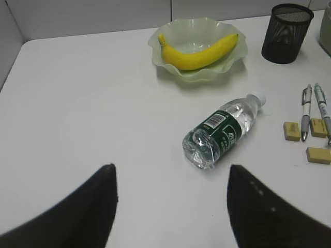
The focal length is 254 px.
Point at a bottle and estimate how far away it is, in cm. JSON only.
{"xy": [222, 131], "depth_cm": 37.6}
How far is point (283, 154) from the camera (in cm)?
40.9
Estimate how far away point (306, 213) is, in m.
0.34
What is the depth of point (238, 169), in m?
0.11
